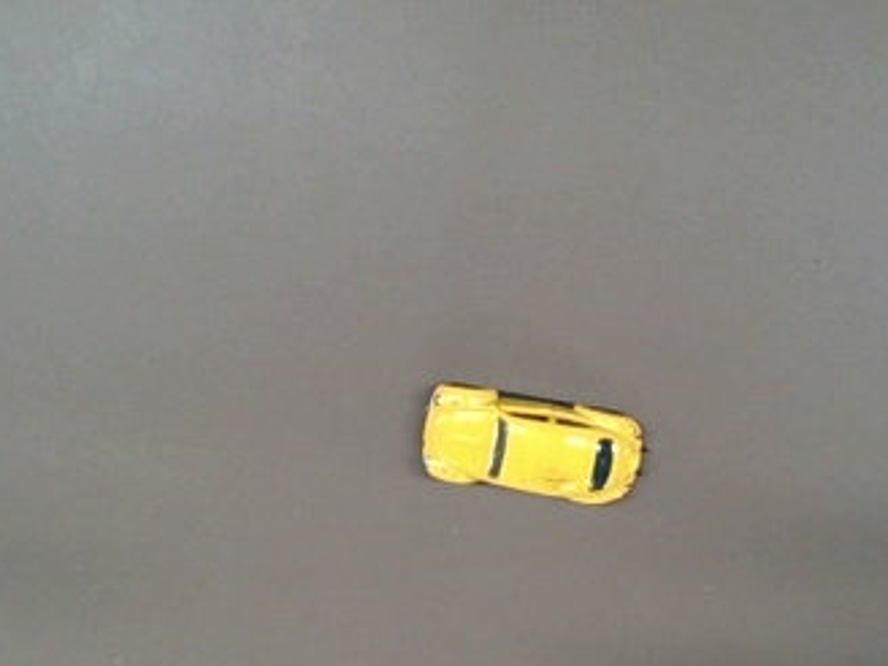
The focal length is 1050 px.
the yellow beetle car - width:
4.5 centimetres.
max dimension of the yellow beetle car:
10.5 centimetres.
